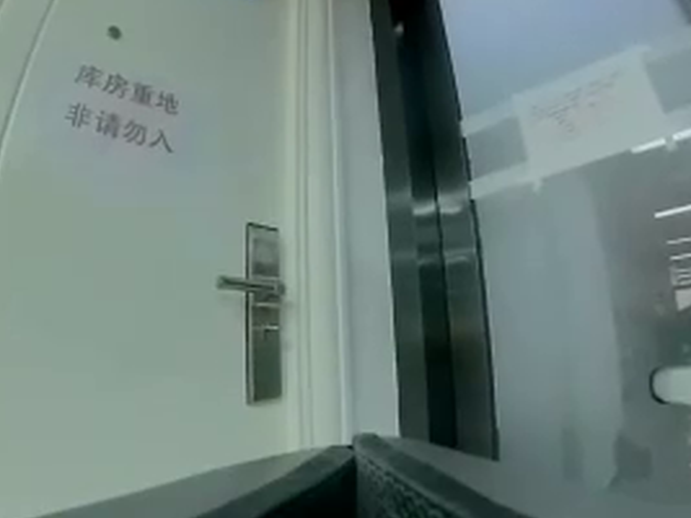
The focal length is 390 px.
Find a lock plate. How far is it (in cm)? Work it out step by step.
Pixel: (260, 314)
Edges: (251, 224), (251, 402)
Size in pixels = 402 - 224 = 178 px
Actual size ~ 33.2 cm
Depth = focal length * actual size / size in pixels = 390 * 33.2 / 178 = 72.7 cm
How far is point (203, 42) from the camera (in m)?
0.730
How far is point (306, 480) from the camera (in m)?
0.086
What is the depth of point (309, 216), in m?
0.798
